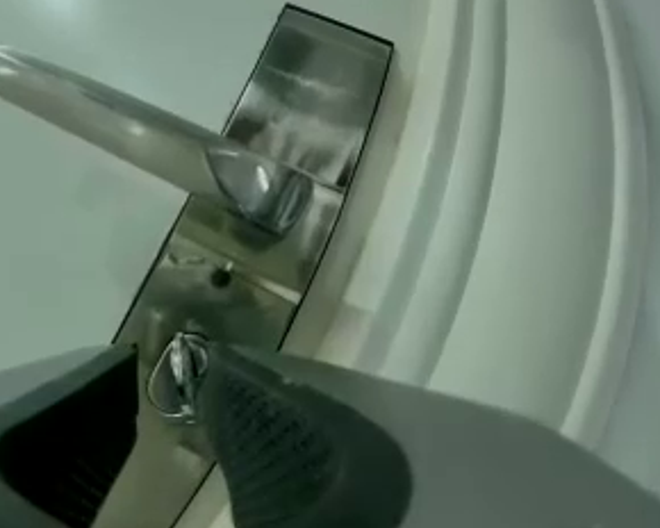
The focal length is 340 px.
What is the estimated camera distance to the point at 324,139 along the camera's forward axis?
0.171 m

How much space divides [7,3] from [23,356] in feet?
0.808

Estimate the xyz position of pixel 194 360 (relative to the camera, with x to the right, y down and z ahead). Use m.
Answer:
(-0.055, 0.044, 0.144)

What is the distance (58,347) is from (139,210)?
0.265 ft

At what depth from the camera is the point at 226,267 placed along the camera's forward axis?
5.92 inches

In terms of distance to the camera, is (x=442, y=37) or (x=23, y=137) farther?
(x=442, y=37)

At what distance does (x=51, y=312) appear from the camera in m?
0.132

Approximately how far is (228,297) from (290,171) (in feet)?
0.215

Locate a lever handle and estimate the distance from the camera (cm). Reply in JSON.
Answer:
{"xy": [119, 128], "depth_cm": 8.9}

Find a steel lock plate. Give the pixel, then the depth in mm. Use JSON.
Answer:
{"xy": [294, 151], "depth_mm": 166}

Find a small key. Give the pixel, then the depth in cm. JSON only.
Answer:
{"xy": [174, 374], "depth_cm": 14.1}

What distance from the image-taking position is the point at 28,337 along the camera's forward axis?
0.127 meters

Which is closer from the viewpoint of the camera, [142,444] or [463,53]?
[142,444]

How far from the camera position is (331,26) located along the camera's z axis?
18.0cm

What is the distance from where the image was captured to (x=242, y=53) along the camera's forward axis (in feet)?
0.549

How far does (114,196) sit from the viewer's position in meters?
0.143

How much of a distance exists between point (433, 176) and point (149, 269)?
0.136 meters

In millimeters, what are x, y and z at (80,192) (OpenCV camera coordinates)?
(-122, -32, 138)

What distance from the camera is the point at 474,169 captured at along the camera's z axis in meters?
0.160
